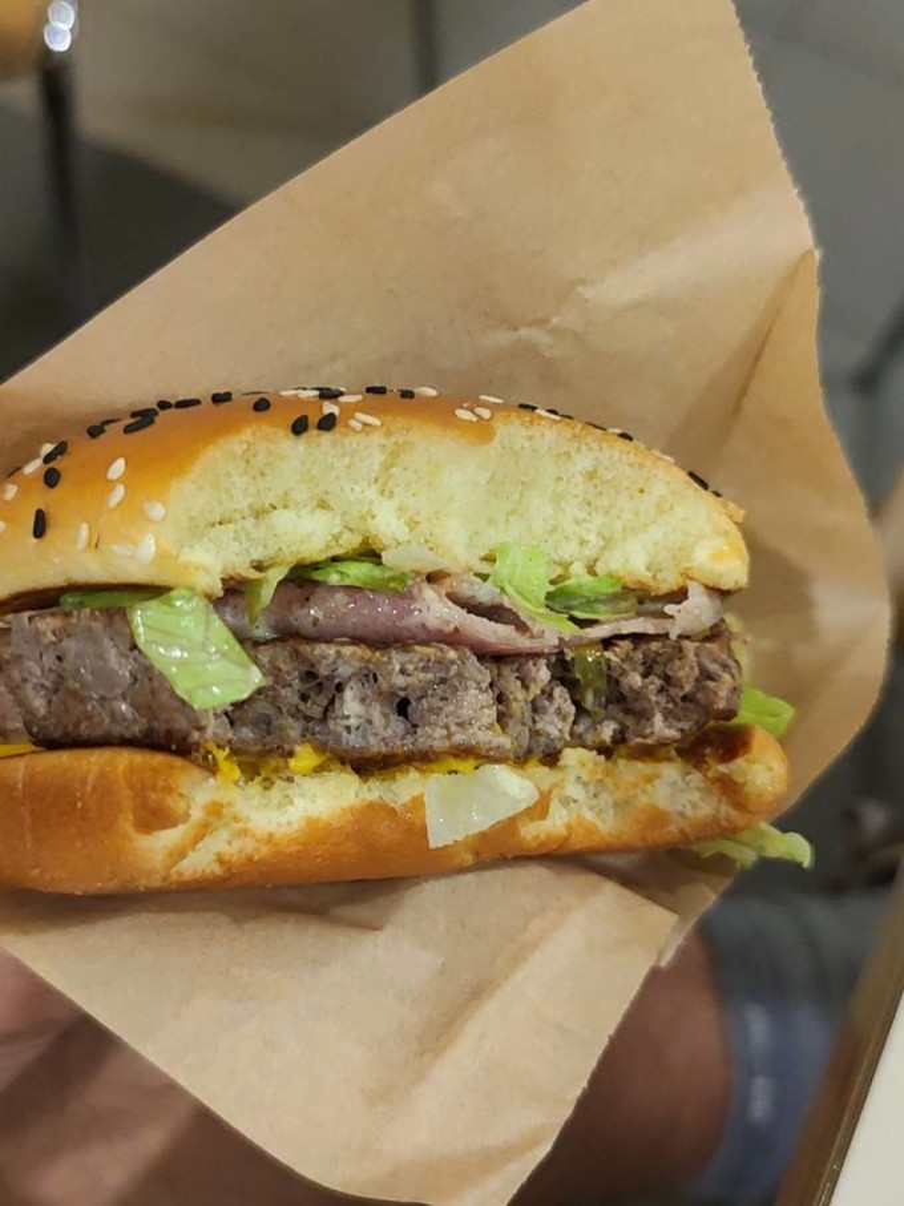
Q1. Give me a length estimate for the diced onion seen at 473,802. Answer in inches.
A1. That's around 0.6 in.

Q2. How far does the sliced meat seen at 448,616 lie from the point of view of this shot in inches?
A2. It's 8.5 in away.

